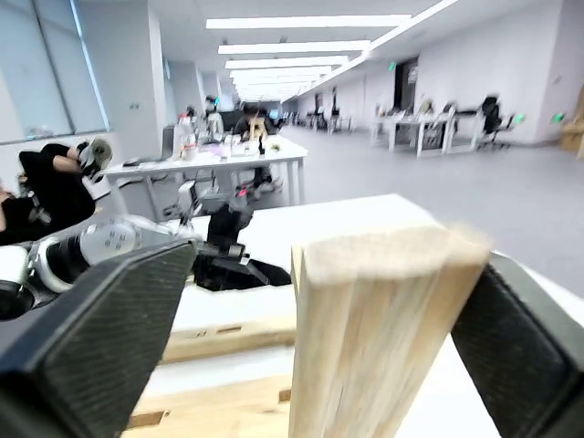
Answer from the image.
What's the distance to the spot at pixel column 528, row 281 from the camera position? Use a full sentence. From the lens, the spot at pixel column 528, row 281 is about 6.5 centimeters away.
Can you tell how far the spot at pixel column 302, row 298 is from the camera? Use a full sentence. The spot at pixel column 302, row 298 is at a depth of 7.0 centimeters.
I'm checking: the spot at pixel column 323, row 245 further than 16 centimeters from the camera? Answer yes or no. No.
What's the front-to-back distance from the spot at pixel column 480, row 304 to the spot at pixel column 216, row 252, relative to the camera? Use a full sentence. Taking the spot at pixel column 480, row 304 as the reference, the spot at pixel column 216, row 252 is farther away by 22.0 centimeters.
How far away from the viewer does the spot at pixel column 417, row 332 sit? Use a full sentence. Along the camera's viewing axis, the spot at pixel column 417, row 332 is 7.5 centimeters out.
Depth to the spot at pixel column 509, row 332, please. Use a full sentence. In camera coordinates, the spot at pixel column 509, row 332 has a depth of 6.1 centimeters.
